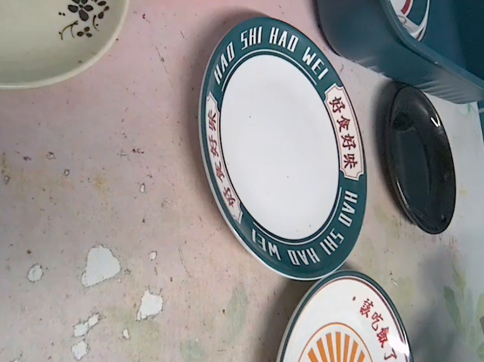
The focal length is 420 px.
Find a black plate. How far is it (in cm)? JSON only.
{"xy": [417, 154], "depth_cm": 47.0}
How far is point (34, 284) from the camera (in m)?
0.196
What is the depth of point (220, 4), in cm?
31.2
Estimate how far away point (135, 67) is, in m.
0.253
